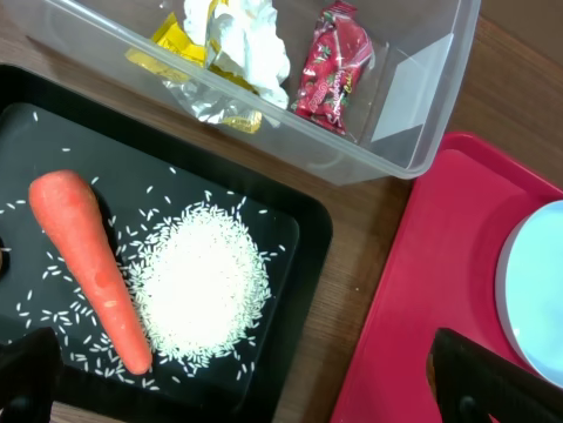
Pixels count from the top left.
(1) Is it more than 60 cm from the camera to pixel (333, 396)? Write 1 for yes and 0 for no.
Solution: 0
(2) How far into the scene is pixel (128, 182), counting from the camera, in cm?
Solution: about 28.3 cm
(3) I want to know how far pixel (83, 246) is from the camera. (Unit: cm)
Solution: about 24.0 cm
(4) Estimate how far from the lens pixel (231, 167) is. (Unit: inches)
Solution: about 11.2 in
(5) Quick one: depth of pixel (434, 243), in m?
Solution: about 0.373 m
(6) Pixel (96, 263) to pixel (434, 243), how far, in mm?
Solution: about 297 mm
